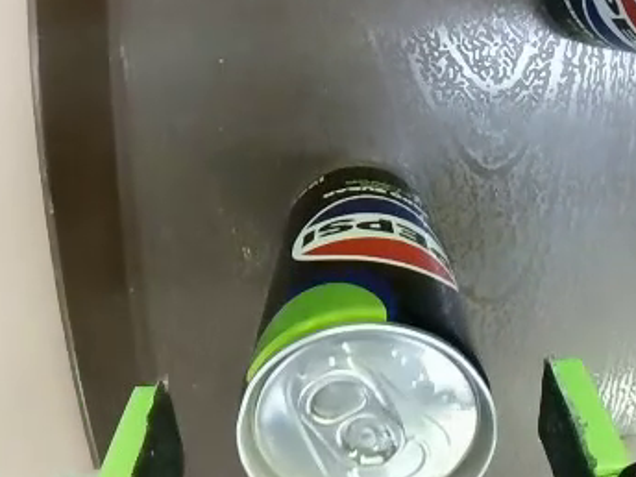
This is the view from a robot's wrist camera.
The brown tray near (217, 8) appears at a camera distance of 8.3 in.
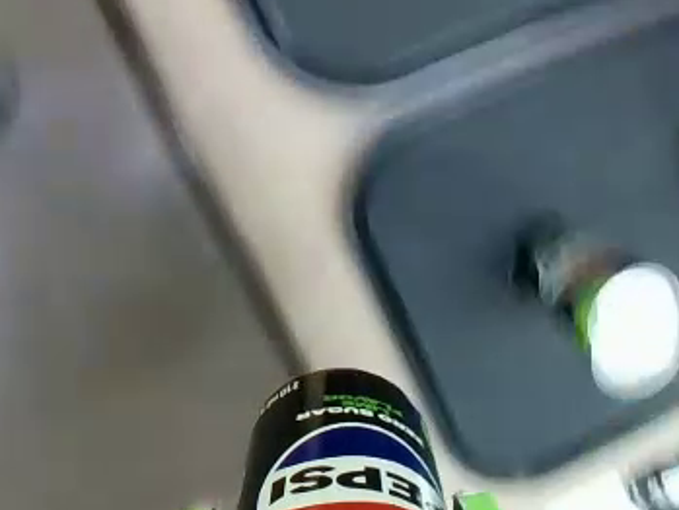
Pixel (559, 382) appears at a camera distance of 17.0 in.
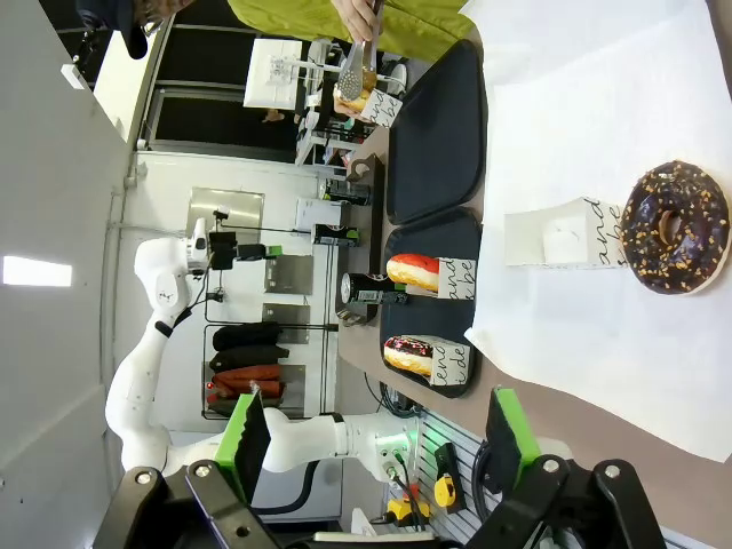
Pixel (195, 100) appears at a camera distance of 117.3 in.
